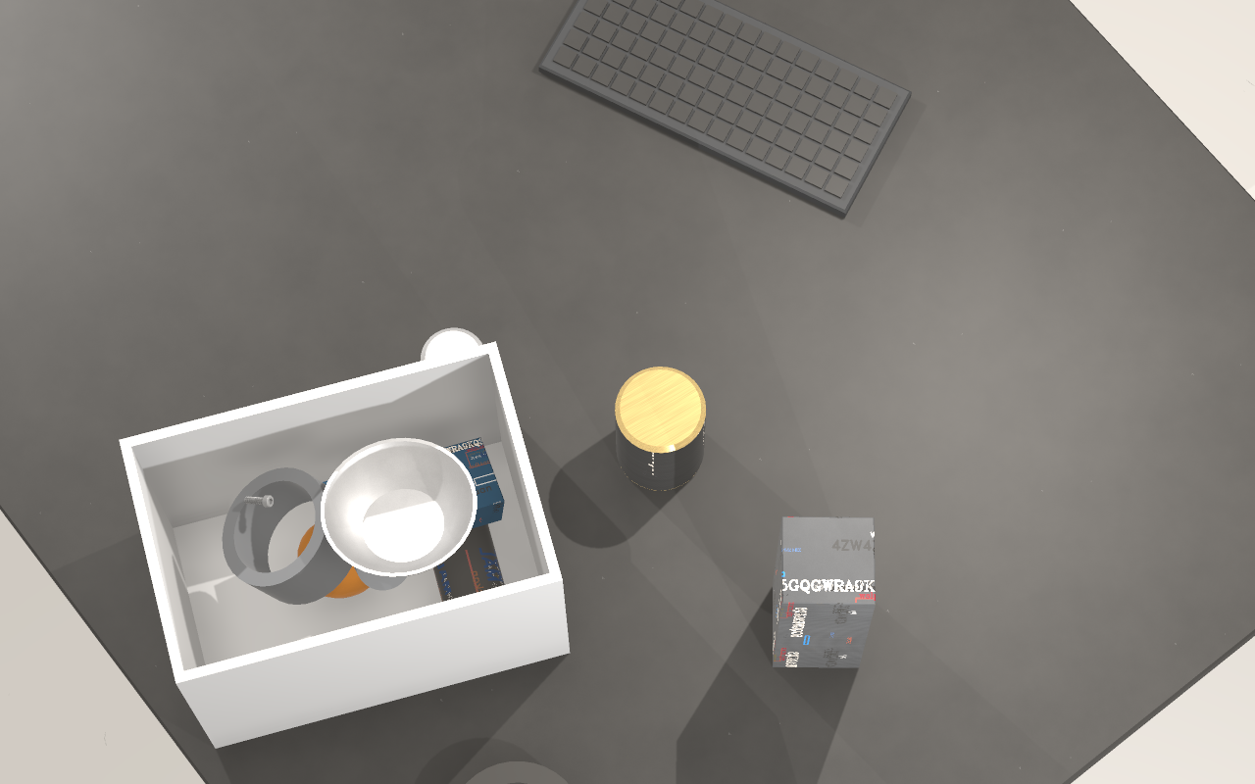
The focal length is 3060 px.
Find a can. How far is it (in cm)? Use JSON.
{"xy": [660, 428], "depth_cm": 247.1}
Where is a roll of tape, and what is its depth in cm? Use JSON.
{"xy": [259, 529], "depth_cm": 244.1}
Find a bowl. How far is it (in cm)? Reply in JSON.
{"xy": [398, 507], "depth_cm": 240.2}
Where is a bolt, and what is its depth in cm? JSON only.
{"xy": [260, 501], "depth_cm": 240.6}
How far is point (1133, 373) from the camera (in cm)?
260.1
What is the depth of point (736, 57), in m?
2.683
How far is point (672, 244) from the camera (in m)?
2.643
